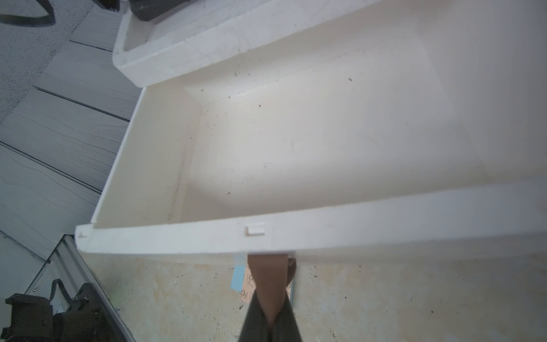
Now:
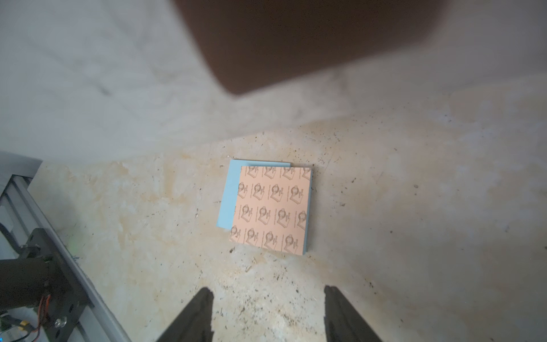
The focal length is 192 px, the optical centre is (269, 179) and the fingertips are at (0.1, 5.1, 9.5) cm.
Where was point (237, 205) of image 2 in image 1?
[245, 274]
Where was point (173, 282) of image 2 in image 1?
[197, 331]
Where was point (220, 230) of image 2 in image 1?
[232, 291]
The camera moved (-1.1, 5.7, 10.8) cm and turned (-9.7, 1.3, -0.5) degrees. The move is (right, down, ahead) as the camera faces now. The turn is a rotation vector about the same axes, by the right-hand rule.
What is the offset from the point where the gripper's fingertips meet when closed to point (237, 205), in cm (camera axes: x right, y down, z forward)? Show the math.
Match in image 1: (245, 274)
Lens distortion: small, but non-square pixels can throw off triangulation
Estimated depth ≈ 20.4 cm
Right of the camera = (x - centre x) × depth / focal length = (237 - 269) × 20.4 / 192 = -3.4 cm
Down from the camera = (y - centre y) × depth / focal length = (205 - 179) × 20.4 / 192 = 2.8 cm
From the fingertips = (right, down, depth) - fingertips = (-3.4, 2.8, 20.4) - (0.1, 5.1, 9.5) = (-3.5, -2.3, 10.9) cm
Is that point where the fingertips would close? no
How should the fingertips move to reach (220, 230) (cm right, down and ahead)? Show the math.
Match in image 1: (232, 291)
Lens distortion: small, but non-square pixels can throw off triangulation
Estimated depth ≈ 21.6 cm
Right of the camera ≈ -5.5 cm
Down from the camera ≈ 5.4 cm
From the fingertips = (right, down, depth) - fingertips = (-5.5, 5.4, 21.6) - (0.1, 5.1, 9.5) = (-5.6, 0.3, 12.1) cm
Is that point where the fingertips would close? no
